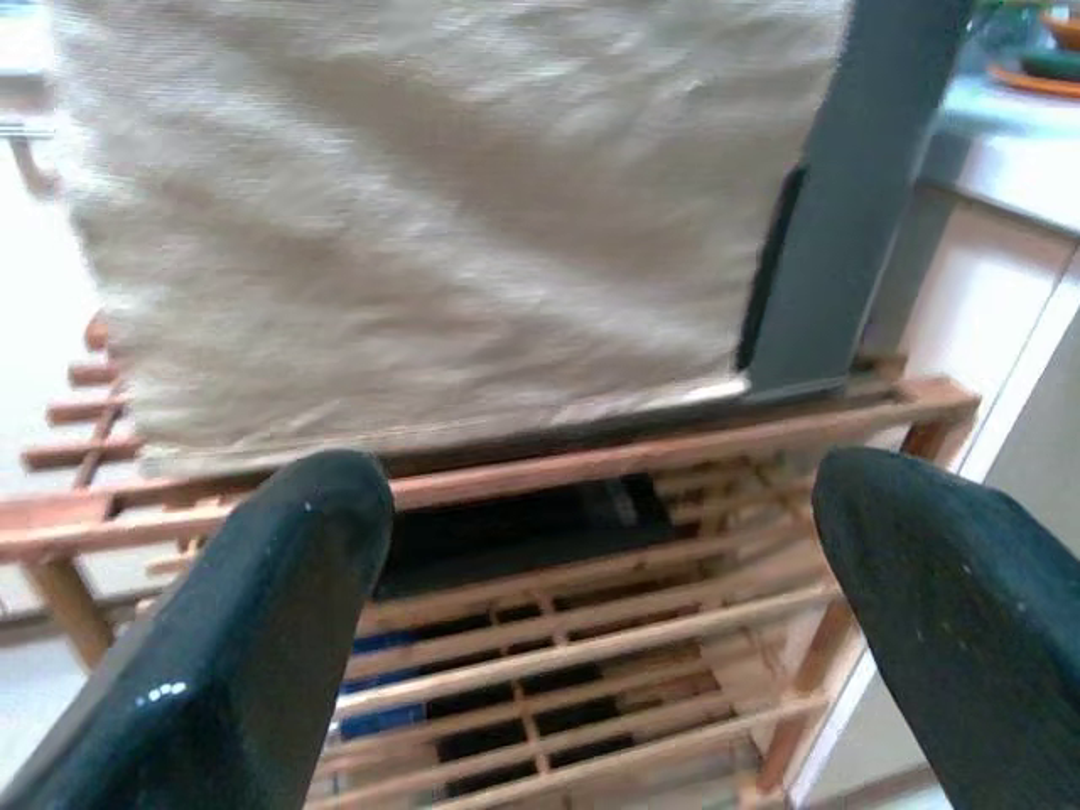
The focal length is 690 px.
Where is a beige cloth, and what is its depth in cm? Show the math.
Pixel: (388, 226)
Edges: (83, 237), (761, 237)
Apparent size = 761 - 83 = 678 px
True size ~ 31.5 cm
Distance from the camera = focal length * true size / apparent size = 690 * 31.5 / 678 = 32.1 cm
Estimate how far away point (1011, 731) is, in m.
0.064
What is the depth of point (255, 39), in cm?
25.2
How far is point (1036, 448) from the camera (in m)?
0.495
